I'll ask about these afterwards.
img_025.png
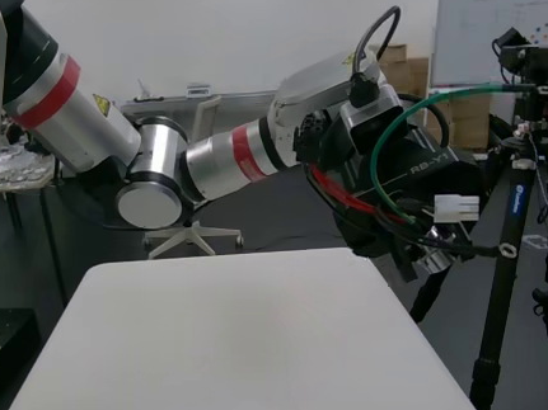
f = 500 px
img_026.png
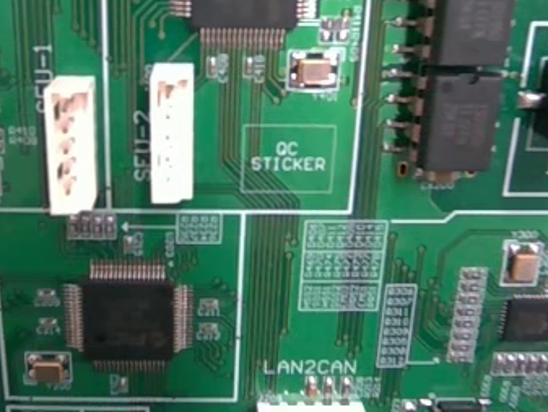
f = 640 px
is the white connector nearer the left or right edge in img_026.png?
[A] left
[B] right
[A]
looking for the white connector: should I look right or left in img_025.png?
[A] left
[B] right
[B]
